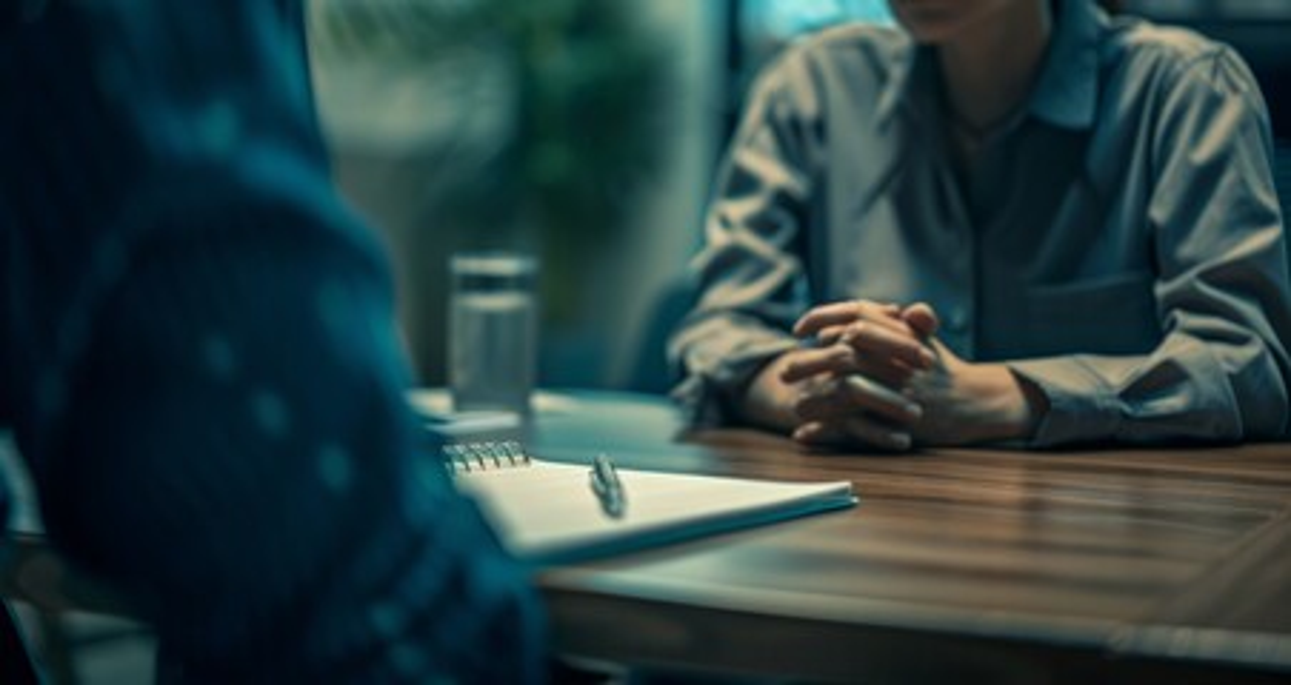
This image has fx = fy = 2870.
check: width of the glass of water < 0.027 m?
No.

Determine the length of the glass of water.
Best guess, 0.12 m.

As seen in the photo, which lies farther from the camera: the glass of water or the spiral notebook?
It would be the glass of water.

